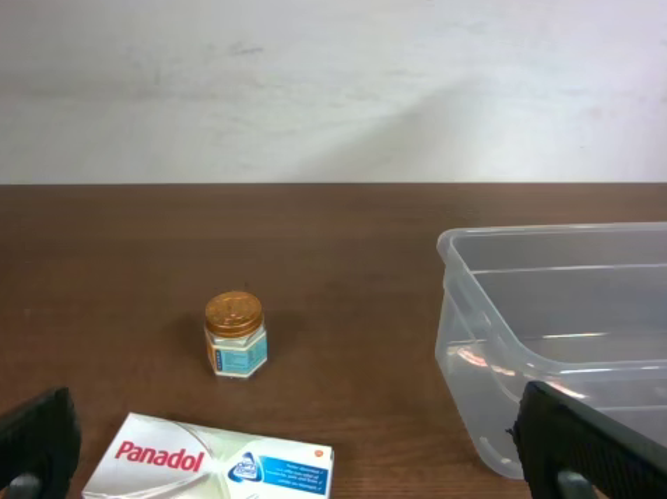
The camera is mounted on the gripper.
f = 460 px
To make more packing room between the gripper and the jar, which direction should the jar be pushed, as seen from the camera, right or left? left
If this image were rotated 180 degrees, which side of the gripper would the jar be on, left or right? right
